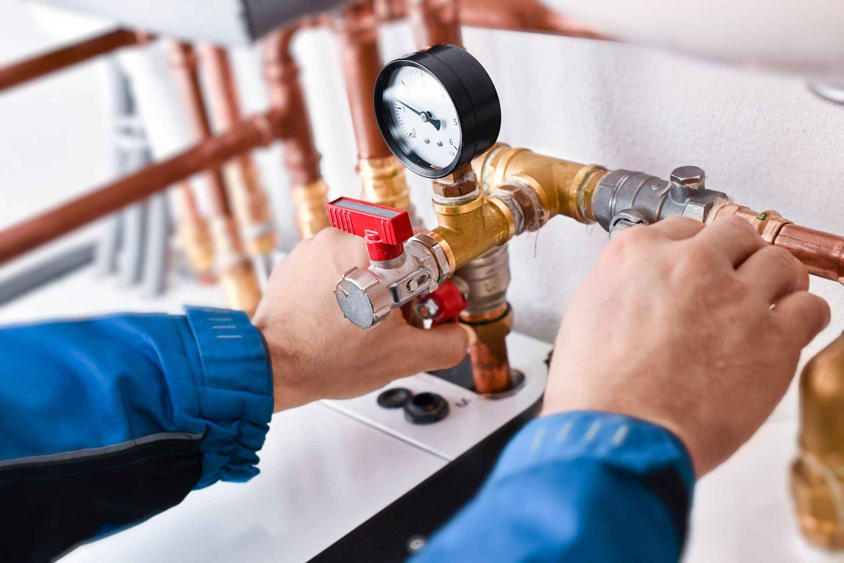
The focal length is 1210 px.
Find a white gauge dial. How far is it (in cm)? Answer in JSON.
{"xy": [422, 117], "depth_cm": 65.8}
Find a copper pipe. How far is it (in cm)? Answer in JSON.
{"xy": [299, 133], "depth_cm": 102.1}
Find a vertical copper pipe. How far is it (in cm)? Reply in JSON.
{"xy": [217, 192], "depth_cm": 122.0}
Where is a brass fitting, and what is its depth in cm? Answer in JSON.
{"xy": [543, 180], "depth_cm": 73.2}
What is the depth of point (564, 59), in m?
0.83
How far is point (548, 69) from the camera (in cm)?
84.6
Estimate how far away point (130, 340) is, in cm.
70.6
